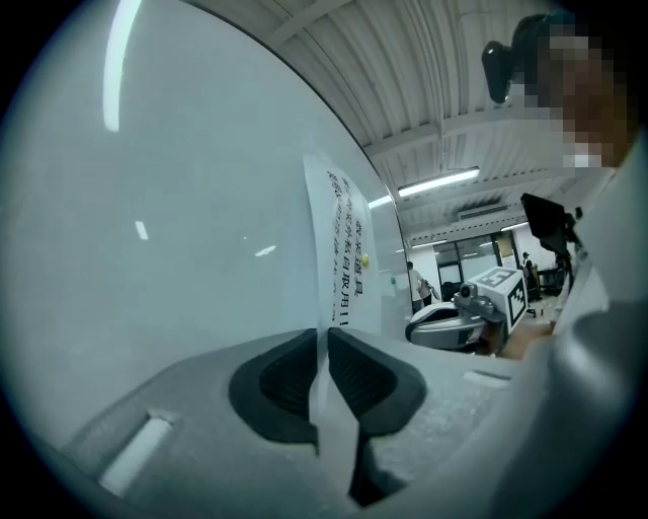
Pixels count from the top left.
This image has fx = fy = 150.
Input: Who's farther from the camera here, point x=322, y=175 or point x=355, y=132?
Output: point x=355, y=132
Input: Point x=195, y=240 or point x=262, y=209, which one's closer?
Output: point x=195, y=240
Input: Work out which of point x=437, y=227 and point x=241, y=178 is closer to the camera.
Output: point x=241, y=178
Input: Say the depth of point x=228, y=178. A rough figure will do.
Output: 9 cm
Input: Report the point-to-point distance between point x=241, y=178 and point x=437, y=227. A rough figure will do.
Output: 485 cm
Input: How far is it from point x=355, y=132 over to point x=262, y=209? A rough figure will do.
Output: 201 cm
